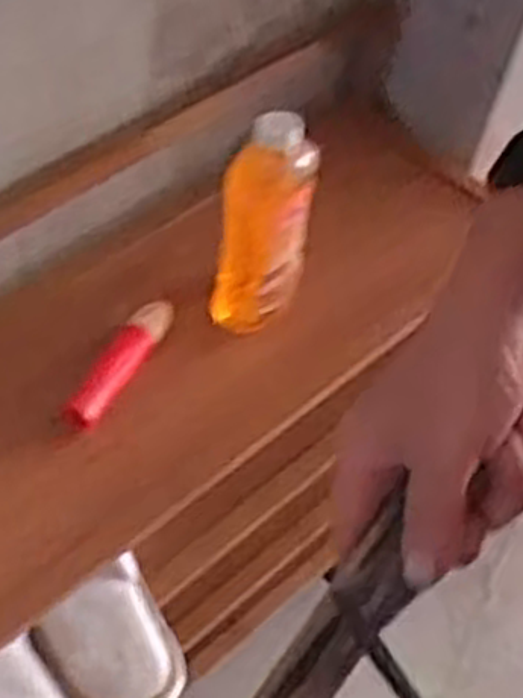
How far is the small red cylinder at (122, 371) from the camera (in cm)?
85.3
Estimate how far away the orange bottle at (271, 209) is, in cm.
86.4
